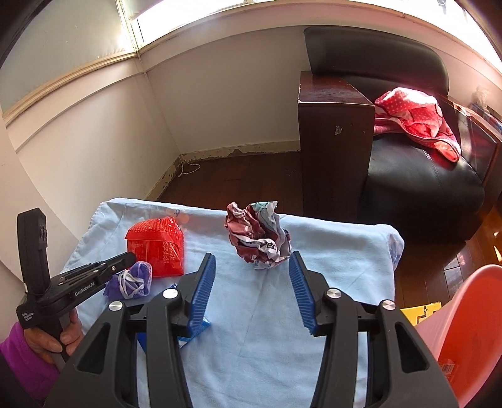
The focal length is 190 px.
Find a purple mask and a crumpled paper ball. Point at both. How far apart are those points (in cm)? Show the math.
Purple mask: pixel (132, 282), depth ~ 18.6 cm
Crumpled paper ball: pixel (257, 238), depth ~ 17.0 cm
Difference across the image ~ 16.1 cm
Depth difference = 18.6 - 17.0 = 1.6 cm
Straight-line distance = sqrt(difference across the image**2 + depth difference**2) = sqrt(16.1**2 + 1.6**2) = 16.2 cm
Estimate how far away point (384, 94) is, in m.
0.531
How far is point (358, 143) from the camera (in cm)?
38.9
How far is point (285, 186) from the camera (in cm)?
100.8
